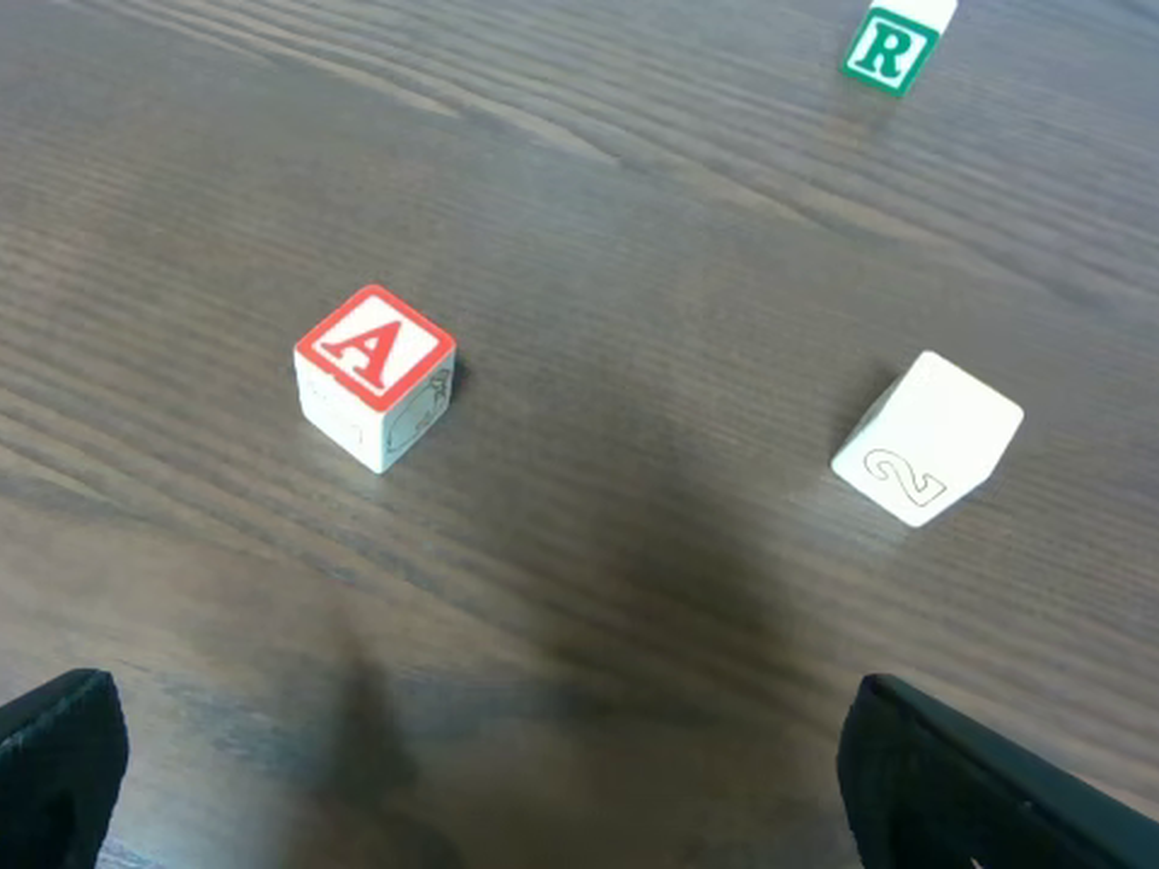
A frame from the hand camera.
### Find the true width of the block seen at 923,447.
About 3.2 cm across.

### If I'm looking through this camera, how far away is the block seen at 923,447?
That's 20.1 cm.

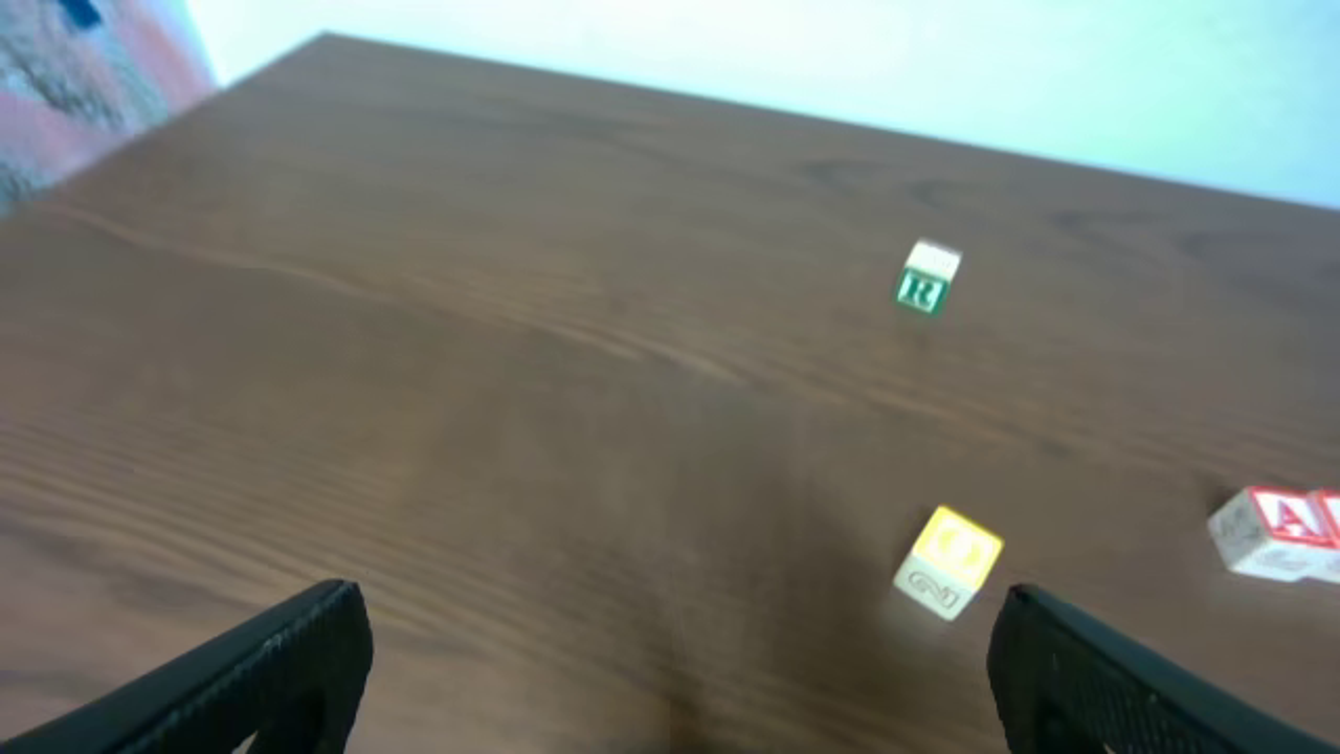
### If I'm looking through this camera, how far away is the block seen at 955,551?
That's 28.8 cm.

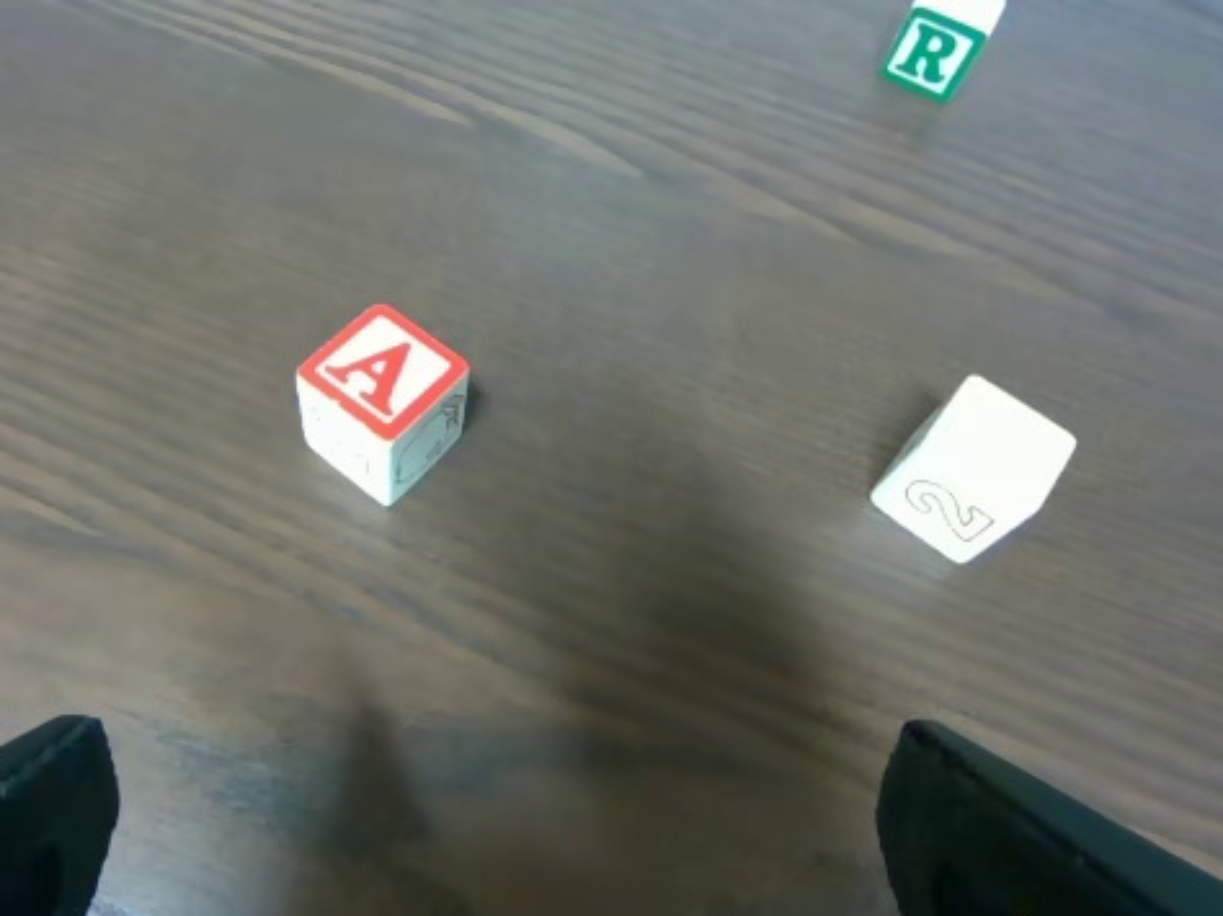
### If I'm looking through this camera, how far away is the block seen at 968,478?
That's 20.1 cm.

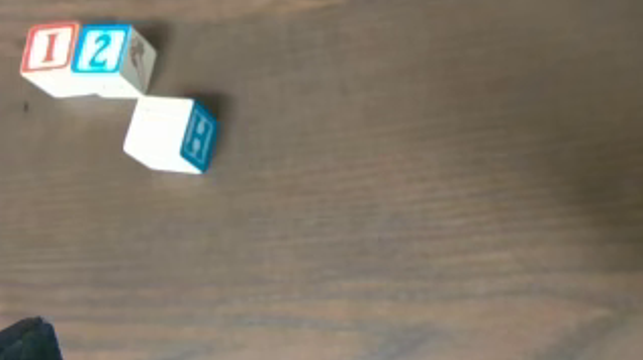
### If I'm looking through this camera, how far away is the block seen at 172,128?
That's 31.9 cm.

